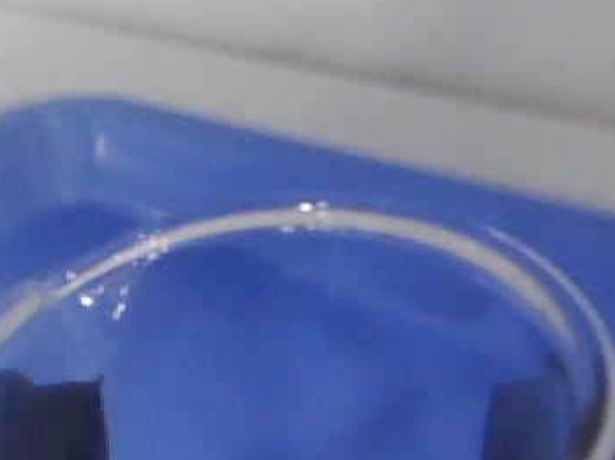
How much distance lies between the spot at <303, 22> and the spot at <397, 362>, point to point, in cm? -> ~18.8 cm
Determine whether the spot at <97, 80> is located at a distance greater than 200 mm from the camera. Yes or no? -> Yes
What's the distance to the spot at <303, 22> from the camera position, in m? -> ~0.360 m
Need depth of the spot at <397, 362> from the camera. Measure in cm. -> ~21.7 cm
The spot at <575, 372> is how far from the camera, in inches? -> ~3.9 in
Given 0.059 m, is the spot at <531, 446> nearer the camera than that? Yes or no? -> No
